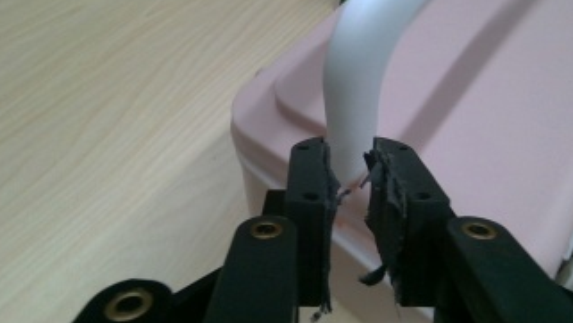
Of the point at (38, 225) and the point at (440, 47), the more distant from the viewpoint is the point at (38, 225).
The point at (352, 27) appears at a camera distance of 0.08 meters.
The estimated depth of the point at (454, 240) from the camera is 0.07 meters.
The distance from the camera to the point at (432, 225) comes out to 0.08 meters.
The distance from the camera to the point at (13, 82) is 0.36 meters.
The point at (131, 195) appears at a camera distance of 0.32 meters.
